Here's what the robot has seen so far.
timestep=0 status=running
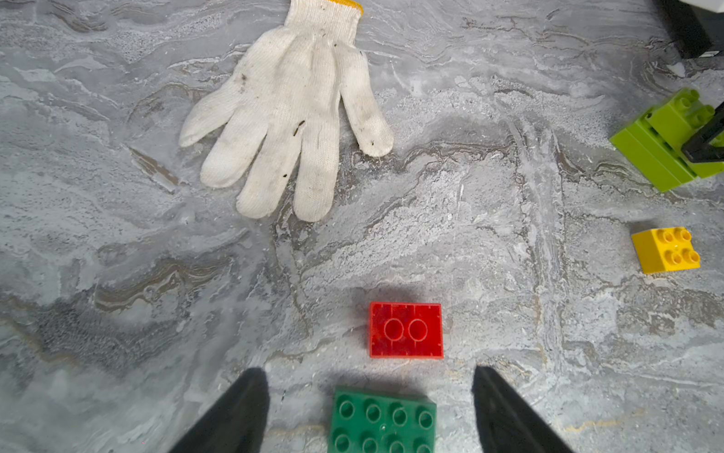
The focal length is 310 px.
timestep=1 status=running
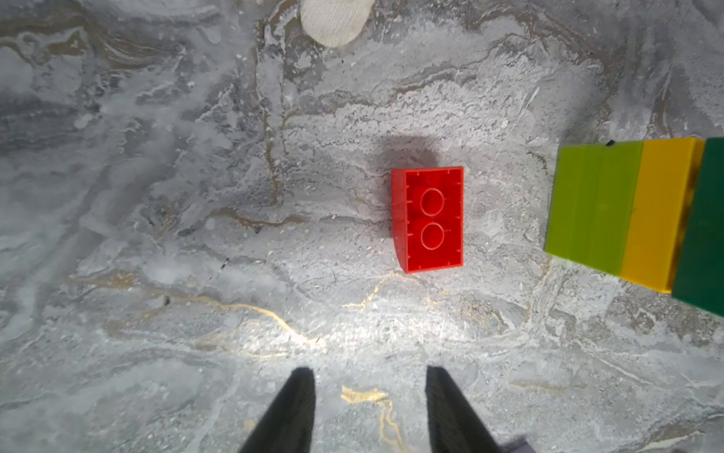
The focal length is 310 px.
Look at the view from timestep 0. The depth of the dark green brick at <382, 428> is 188 mm.
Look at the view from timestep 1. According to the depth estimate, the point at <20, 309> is 138 mm from the camera.
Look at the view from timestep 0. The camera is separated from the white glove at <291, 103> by 252 mm.
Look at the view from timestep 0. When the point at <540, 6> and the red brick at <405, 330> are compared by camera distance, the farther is the point at <540, 6>.
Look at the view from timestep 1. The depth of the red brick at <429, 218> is 154 mm.
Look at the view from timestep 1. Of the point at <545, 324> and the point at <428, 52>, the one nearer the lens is the point at <428, 52>.
